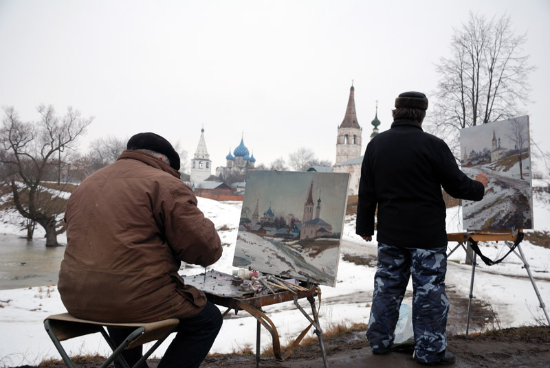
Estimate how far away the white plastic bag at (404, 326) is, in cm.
354.3
